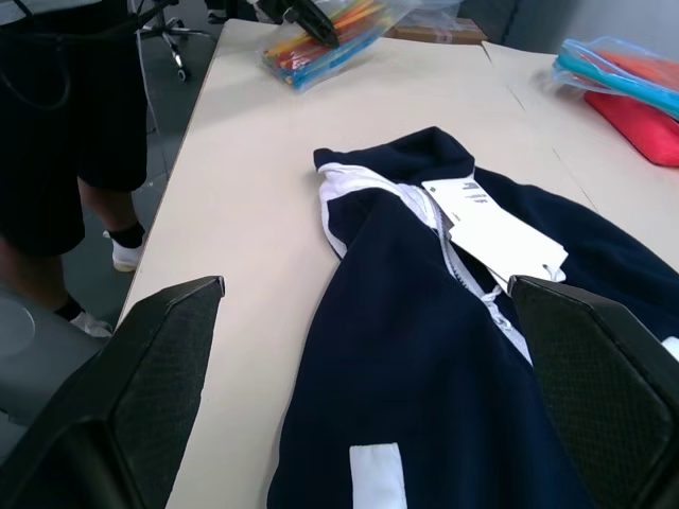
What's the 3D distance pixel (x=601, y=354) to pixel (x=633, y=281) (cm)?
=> 28.2
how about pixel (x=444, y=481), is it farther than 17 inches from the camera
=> no
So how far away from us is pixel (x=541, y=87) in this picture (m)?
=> 0.582
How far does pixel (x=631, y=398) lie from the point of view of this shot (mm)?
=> 62
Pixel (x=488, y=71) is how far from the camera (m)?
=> 0.592
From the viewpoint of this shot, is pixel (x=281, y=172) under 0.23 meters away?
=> no
